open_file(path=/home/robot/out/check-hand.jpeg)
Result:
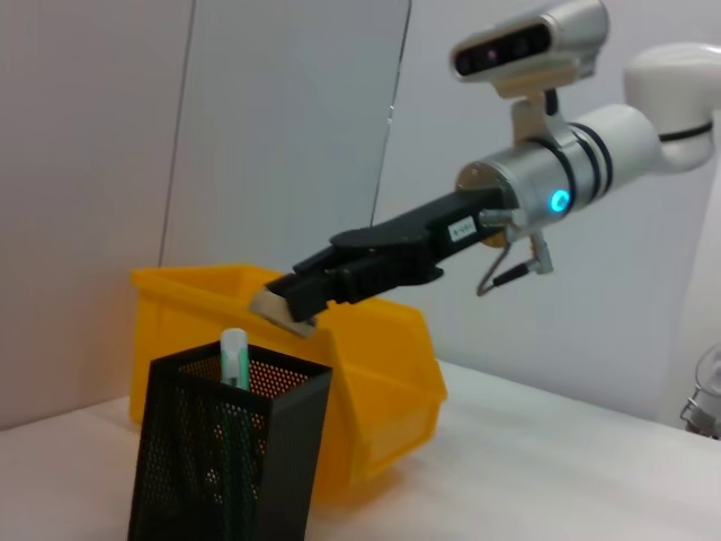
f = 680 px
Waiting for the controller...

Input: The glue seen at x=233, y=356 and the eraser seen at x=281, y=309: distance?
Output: 4.8 cm
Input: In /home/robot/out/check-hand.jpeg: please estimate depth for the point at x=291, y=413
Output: 33.9 cm
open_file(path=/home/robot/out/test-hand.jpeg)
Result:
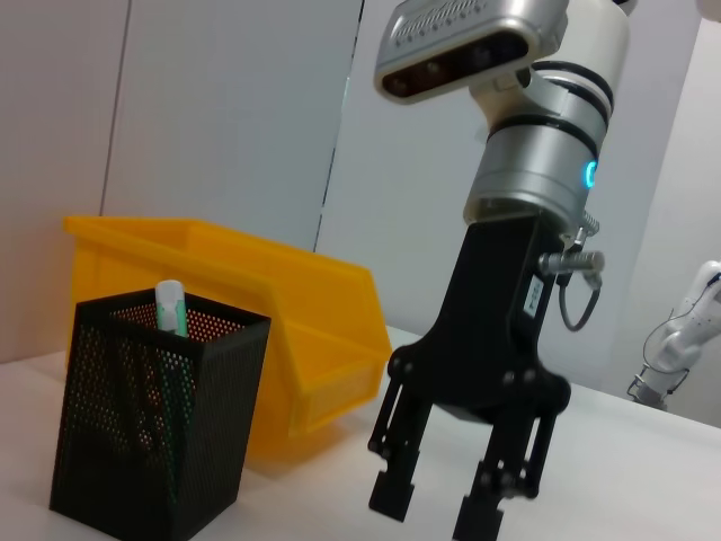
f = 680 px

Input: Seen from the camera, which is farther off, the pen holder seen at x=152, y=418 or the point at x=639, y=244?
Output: the point at x=639, y=244
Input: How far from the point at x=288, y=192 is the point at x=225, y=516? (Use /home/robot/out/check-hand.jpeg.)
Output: 45.3 cm
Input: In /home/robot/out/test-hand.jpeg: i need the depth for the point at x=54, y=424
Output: 44.0 cm
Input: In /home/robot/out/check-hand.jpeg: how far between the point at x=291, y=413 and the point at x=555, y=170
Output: 20.4 cm
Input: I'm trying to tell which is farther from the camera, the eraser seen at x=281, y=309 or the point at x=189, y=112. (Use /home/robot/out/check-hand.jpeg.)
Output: the point at x=189, y=112
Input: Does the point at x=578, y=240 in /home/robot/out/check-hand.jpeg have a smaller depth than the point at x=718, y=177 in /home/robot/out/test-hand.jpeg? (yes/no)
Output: yes
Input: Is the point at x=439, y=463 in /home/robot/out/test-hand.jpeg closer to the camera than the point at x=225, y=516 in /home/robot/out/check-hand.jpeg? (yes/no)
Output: no
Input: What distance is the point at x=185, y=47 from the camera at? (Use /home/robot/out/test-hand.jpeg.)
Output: 60.7 cm
